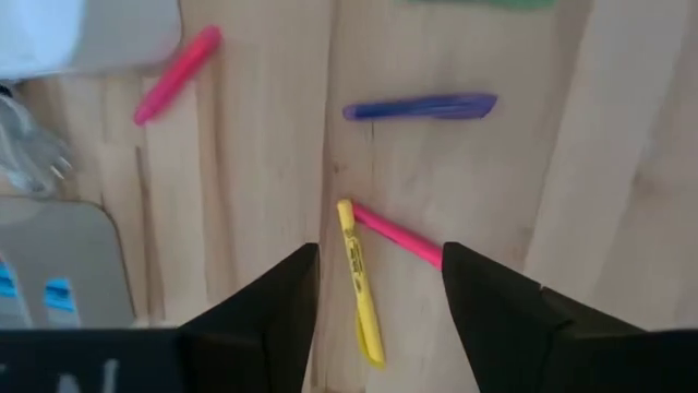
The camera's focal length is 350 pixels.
Please state the horizontal and vertical adjustment that aligns the gripper's axis with the pink marker at 202,47. I need it in m.
left 0.107 m, up 0.071 m
how far do I still have to push forward to be even with the pink marker at 202,47
I need it in m.
0.150 m
What's the remaining forward stroke to the yellow marker at 366,320? I need it in m.
0.112 m
